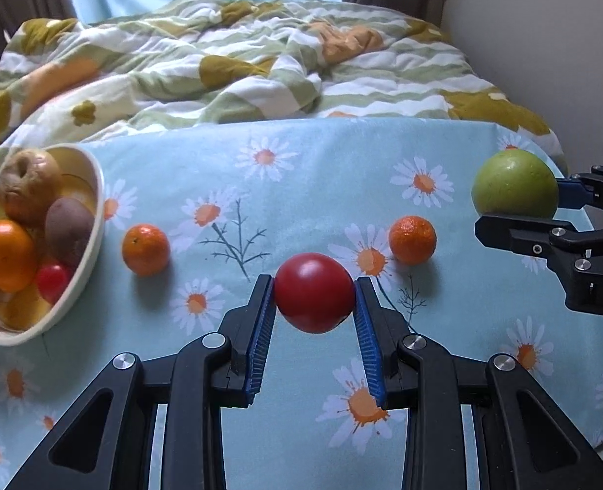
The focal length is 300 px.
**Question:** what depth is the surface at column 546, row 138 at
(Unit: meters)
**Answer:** ~0.414 m

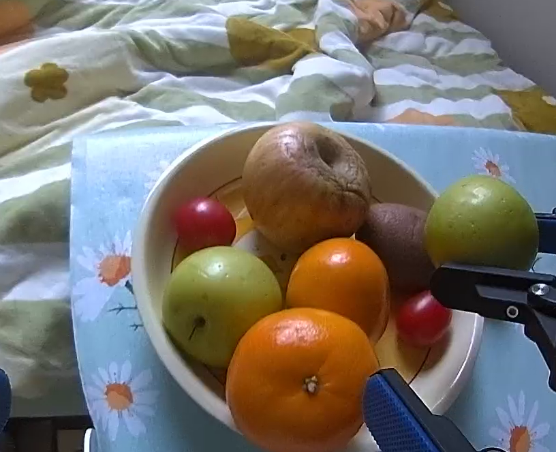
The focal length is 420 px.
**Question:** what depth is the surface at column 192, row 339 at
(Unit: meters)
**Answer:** ~0.173 m

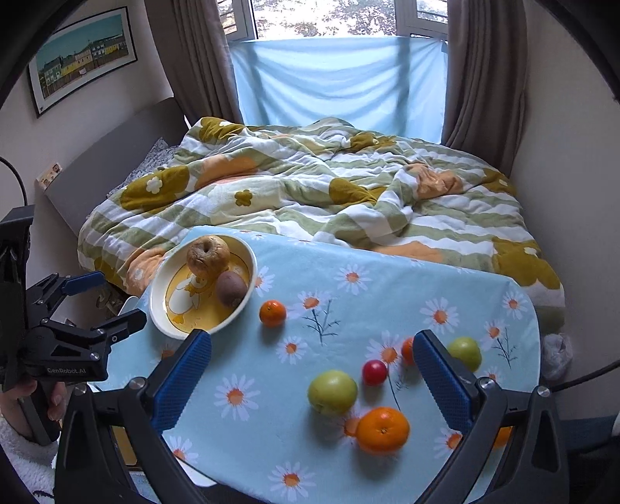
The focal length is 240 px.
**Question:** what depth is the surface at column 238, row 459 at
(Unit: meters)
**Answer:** ~0.211 m

